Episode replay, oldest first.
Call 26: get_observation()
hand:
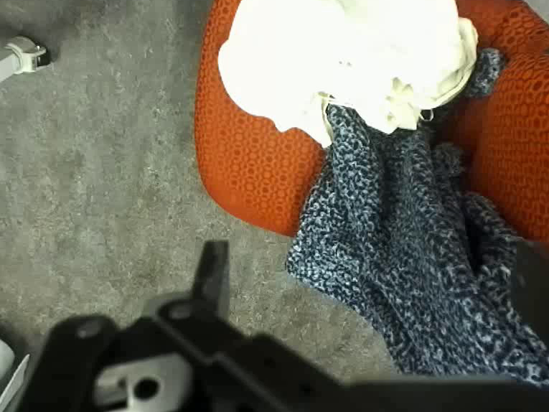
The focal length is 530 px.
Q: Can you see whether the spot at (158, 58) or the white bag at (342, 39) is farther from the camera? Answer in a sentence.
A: Of the spot at (158, 58) and the white bag at (342, 39), the one with the larger depth is the spot at (158, 58).
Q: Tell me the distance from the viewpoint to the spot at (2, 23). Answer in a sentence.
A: The range from the camera to the spot at (2, 23) is 1.433 m.
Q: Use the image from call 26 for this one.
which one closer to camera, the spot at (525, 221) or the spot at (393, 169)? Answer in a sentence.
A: Measured from the camera, the closer of the spot at (525, 221) and the spot at (393, 169) is the spot at (525, 221).
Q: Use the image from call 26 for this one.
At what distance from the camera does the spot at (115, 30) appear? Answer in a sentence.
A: Measured from the camera, the spot at (115, 30) is 1.400 m away.
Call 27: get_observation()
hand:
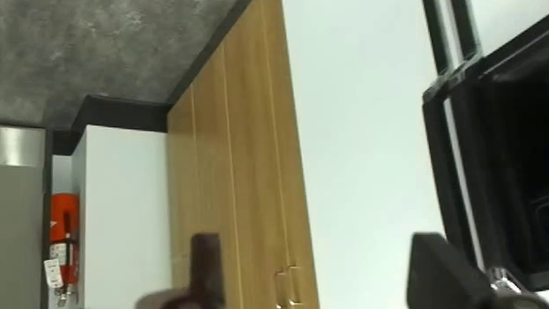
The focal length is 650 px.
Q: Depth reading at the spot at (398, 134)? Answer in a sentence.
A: The distance between the camera and the spot at (398, 134) comes out to 1.200 m.
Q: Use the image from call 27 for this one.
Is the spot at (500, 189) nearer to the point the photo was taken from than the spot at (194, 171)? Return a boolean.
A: true
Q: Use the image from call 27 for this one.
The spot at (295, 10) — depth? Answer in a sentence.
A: The spot at (295, 10) lies at roughly 1.593 m from the camera.
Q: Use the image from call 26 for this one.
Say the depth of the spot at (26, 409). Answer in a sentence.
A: The camera depth at the spot at (26, 409) is 0.087 m.
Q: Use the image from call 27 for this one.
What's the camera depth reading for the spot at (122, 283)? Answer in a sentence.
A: From the lens, the spot at (122, 283) is about 2.807 m away.
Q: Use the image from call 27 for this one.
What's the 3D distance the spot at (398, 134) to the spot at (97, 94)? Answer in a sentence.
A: The distance separating the spot at (398, 134) and the spot at (97, 94) is roughly 2.210 m.
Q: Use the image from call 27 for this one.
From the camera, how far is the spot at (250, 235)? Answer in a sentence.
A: Judging by eye, the spot at (250, 235) is 2.043 m from the camera.
